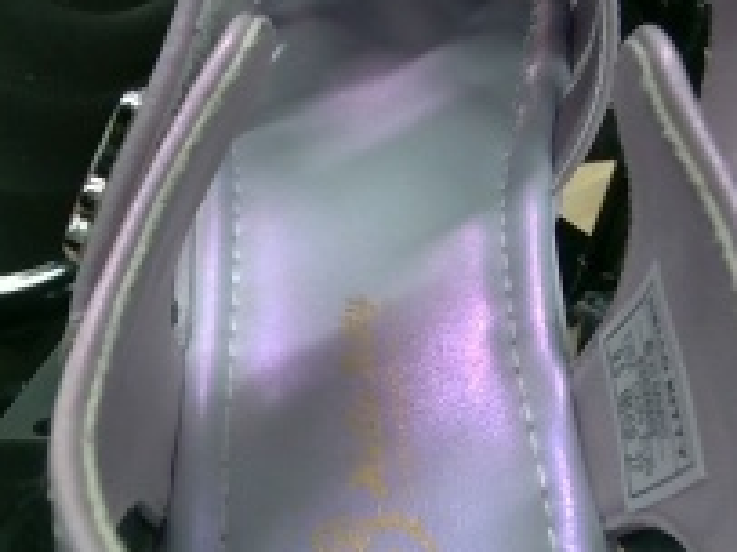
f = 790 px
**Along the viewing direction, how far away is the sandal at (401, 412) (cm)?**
about 9.1 centimeters

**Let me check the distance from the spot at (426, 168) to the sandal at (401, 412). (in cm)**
about 4.2 centimeters

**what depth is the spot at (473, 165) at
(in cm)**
about 11.9 centimeters

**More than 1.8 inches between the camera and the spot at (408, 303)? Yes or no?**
yes

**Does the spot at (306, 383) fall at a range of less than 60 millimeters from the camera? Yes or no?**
no

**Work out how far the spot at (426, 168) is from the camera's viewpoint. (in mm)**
about 119 millimeters

